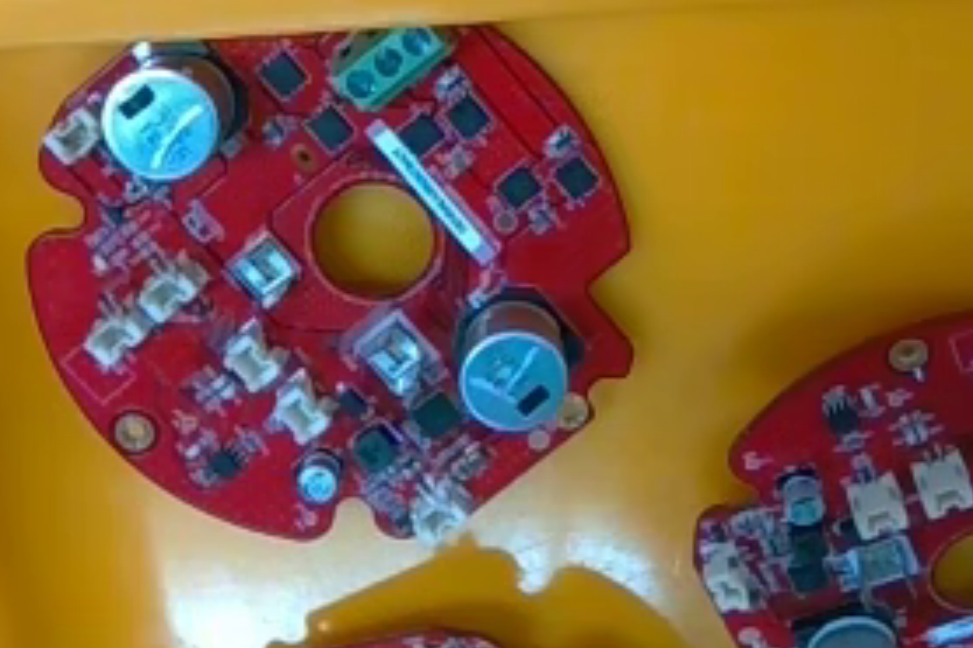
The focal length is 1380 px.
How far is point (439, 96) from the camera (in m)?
0.211
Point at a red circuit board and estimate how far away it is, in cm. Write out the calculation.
Position in the image: (519, 183)
Endpoints: (33, 296), (593, 281)
Size in the image = √((593 − 33)² + (296 − 281)²) = 560 px
Actual size ≈ 8.7 cm
Depth = focal length × actual size / size in the image = 1380 × 8.7 / 560 = 21.4 cm
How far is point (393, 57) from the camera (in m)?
0.195
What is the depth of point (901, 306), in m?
0.225
